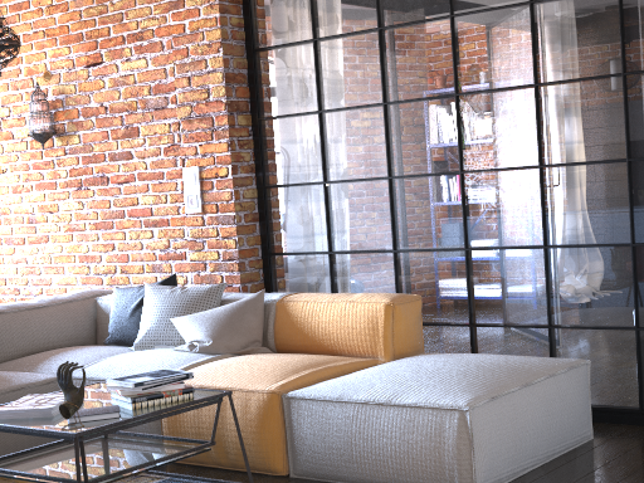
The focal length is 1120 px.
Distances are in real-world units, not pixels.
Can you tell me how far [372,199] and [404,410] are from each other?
184cm

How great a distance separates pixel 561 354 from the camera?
5163mm

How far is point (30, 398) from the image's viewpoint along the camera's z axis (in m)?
4.29

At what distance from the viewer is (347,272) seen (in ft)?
19.4

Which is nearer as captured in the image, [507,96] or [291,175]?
[507,96]

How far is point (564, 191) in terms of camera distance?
5094 millimetres

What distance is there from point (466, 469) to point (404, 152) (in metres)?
2.08

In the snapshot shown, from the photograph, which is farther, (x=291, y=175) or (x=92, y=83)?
(x=92, y=83)

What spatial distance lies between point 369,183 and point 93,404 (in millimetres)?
2111

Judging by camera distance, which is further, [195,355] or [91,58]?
[91,58]

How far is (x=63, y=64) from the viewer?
6.88m

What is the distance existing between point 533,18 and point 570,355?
156cm

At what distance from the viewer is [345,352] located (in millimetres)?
5227

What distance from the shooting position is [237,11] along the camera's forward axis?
6158 mm

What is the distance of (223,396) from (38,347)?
207cm

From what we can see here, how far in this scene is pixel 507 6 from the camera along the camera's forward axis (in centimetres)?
518

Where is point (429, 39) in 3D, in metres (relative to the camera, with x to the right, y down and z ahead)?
(0.53, -0.99, 5.48)

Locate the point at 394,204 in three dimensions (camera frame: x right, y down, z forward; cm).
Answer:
(37, -19, 569)

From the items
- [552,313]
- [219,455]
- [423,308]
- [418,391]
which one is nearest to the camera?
[418,391]

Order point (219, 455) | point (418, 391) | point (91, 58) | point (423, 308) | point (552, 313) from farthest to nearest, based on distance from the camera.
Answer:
point (91, 58)
point (423, 308)
point (552, 313)
point (219, 455)
point (418, 391)

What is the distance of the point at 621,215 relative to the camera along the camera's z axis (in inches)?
194

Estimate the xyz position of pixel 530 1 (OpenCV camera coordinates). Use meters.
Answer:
(0.95, -1.10, 5.11)

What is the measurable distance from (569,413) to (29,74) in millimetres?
4201
